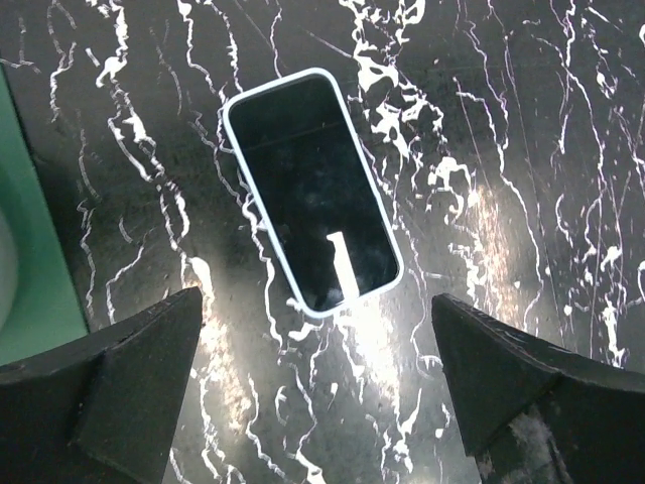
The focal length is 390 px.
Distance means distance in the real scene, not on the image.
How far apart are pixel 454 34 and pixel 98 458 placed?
0.30 metres

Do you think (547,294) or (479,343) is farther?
(547,294)

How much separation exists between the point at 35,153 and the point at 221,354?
0.17 m

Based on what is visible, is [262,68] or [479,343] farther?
[262,68]

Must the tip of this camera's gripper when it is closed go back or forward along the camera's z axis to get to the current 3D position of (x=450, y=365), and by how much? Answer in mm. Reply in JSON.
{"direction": "back", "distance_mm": 21}

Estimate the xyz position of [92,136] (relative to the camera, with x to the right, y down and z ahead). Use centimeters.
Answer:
(-14.4, -6.8, 24.2)

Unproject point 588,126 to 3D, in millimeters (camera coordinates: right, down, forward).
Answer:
(195, -88, 288)

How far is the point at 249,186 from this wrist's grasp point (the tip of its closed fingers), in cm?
12.2

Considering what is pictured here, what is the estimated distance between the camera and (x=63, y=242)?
0.25m

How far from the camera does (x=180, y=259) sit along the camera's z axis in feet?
0.84

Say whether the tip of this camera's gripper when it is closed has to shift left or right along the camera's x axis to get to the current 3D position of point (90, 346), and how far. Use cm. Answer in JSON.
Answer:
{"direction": "left", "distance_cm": 4.9}

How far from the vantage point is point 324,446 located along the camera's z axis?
0.28 meters

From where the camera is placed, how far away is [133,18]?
23.9 cm

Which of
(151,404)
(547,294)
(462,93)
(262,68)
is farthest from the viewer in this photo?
(547,294)

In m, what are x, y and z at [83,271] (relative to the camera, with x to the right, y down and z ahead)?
(-0.154, 0.017, 0.249)

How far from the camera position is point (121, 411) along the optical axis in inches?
3.43

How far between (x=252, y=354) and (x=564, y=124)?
27.9 centimetres

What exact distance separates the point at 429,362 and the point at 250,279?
0.14m

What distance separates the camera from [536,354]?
0.09 metres

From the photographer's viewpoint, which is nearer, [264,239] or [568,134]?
[264,239]

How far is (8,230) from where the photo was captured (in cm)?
21.9

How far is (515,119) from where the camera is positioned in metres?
0.28

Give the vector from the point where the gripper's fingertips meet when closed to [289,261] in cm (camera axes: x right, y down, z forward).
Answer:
(-2.0, -0.9, 10.6)

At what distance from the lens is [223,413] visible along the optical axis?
0.27 meters

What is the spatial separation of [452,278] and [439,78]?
141 mm

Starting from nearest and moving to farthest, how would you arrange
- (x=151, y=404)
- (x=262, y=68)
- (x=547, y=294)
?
1. (x=151, y=404)
2. (x=262, y=68)
3. (x=547, y=294)

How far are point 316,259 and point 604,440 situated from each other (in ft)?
0.67
